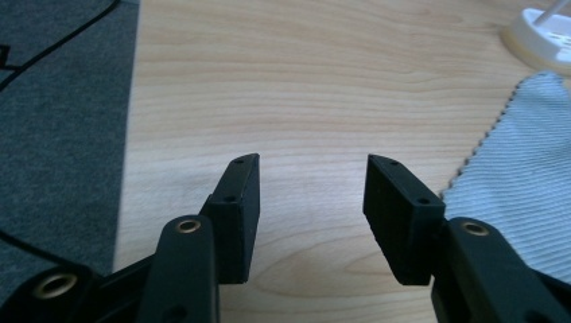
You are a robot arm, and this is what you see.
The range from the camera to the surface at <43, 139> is 69.6 centimetres.
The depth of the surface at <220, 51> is 17.4 centimetres.
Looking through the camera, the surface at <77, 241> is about 60.5 centimetres away.
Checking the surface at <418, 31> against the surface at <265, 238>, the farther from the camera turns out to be the surface at <418, 31>.
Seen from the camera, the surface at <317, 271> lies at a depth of 12.4 centimetres.
